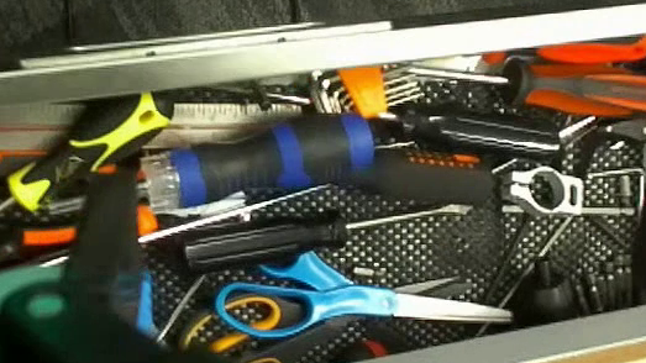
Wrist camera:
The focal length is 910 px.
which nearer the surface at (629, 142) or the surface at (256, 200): surface at (256, 200)
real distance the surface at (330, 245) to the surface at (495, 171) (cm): 13
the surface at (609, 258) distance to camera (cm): 70
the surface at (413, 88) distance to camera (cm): 60
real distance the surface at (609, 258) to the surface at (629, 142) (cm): 9
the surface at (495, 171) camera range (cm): 64
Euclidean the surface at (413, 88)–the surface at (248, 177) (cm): 13
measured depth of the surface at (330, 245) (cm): 61
